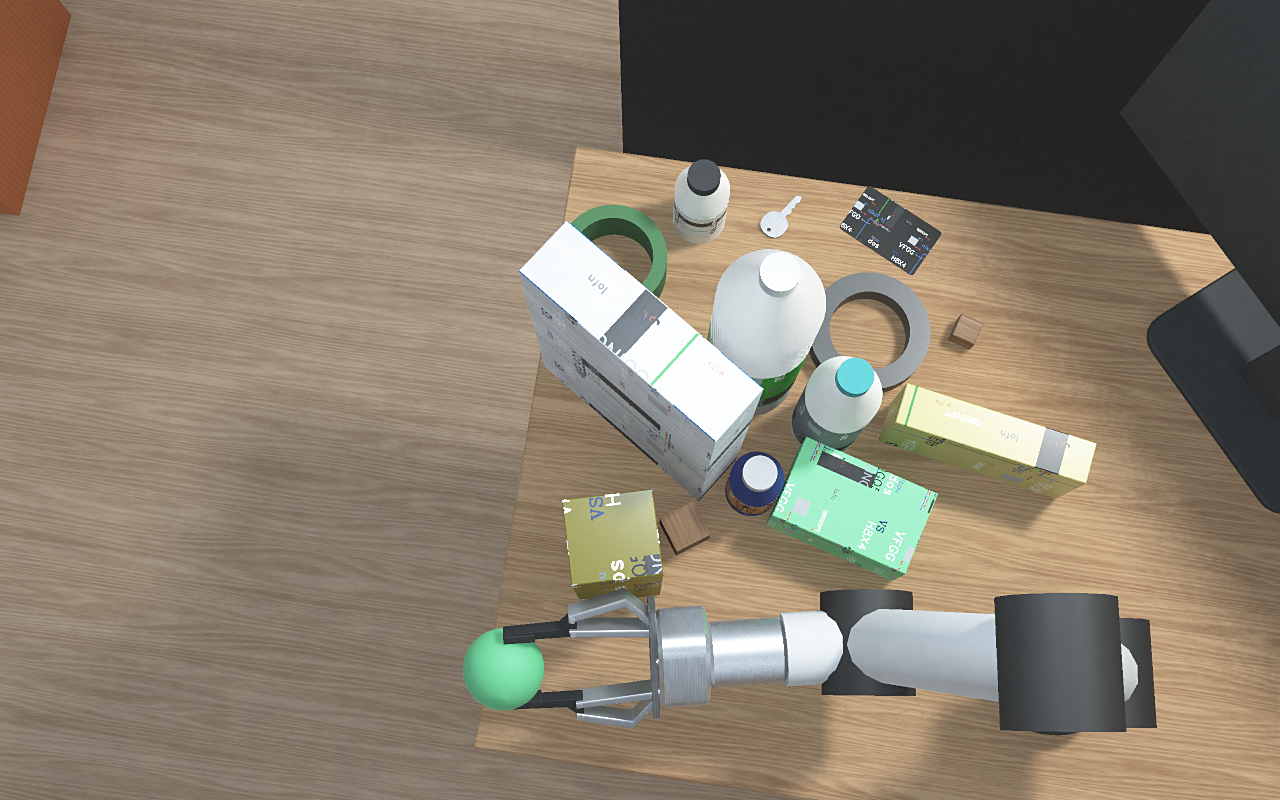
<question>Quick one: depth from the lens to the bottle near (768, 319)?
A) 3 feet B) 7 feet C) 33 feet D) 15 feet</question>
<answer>A)</answer>
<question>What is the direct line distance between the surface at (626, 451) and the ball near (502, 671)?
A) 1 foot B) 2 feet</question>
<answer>A)</answer>
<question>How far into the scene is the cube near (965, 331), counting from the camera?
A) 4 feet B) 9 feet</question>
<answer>A)</answer>
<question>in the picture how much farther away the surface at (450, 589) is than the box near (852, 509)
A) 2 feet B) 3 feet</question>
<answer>B)</answer>
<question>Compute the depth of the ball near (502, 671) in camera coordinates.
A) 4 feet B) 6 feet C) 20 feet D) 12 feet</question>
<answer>A)</answer>
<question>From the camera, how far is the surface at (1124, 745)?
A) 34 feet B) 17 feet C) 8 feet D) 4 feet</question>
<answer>D)</answer>
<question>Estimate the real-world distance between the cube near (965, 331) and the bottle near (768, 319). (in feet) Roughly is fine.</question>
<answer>1 foot</answer>
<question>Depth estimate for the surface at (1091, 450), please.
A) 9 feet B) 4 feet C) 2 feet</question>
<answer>B)</answer>
